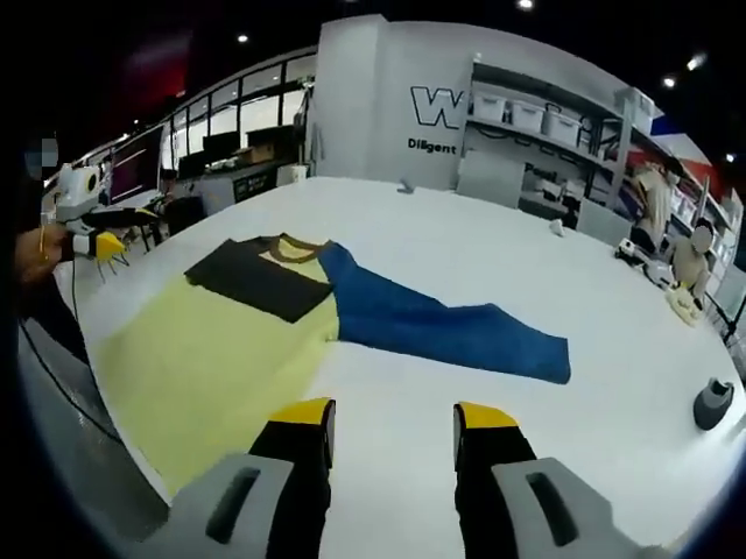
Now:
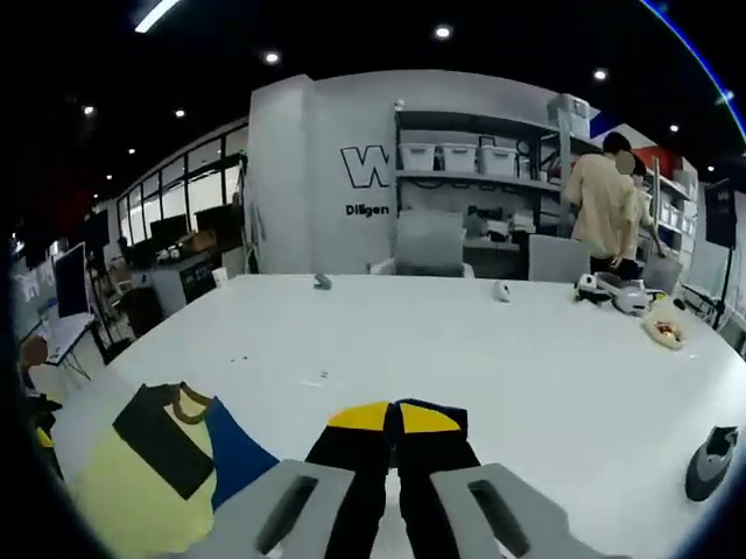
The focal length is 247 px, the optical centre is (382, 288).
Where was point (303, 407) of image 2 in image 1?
[548, 276]
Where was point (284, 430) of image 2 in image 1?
[542, 285]
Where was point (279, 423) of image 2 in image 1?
[538, 281]
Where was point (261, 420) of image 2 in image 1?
[526, 279]
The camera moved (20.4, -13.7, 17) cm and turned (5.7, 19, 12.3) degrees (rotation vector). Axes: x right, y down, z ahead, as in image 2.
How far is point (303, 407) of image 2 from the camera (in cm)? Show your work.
Match in image 1: (548, 276)
Lens distortion: too large to triangulate
Depth by eye ≈ 20.7 cm
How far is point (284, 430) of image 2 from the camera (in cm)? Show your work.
Match in image 1: (542, 285)
Lens distortion: too large to triangulate
Depth by eye ≈ 18.4 cm
